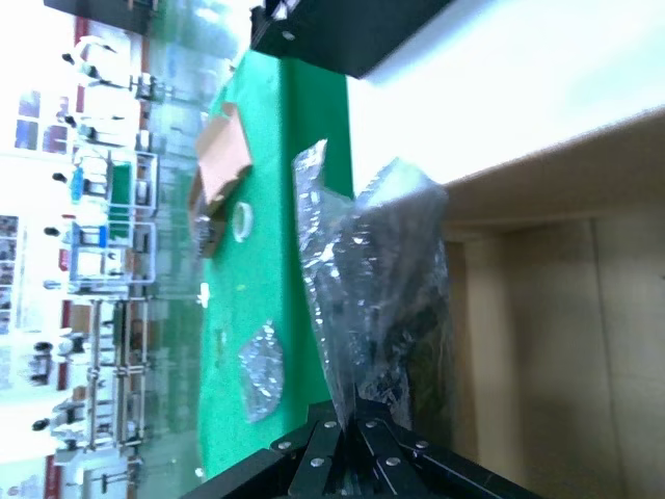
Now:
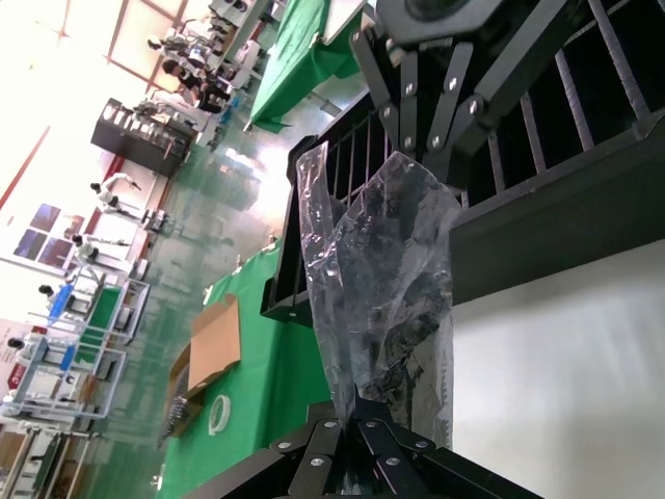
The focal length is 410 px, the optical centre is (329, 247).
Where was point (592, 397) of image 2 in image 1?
out of view
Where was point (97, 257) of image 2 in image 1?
[96, 136]
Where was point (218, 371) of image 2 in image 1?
[232, 180]
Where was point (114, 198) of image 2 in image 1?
[92, 67]
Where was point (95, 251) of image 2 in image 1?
[92, 130]
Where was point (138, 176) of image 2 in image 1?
[109, 37]
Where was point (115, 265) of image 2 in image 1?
[118, 141]
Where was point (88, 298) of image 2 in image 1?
[102, 179]
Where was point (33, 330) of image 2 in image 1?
[62, 216]
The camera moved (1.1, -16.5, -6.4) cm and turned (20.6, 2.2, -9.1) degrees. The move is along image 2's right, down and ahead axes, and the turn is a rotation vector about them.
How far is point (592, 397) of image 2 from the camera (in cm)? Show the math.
Same point in image 1: out of view, so can't triangulate
Depth: about 36.5 cm
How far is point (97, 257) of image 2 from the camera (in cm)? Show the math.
Same point in image 1: (96, 136)
Lens distortion: small
Corrected for the turn = (96, 136) rotated by (-20.6, -2.2, 9.1) degrees = (95, 249)
Disparity in y = 249 - 257 = -8 px, too small to triangulate
Depth: about 680.8 cm
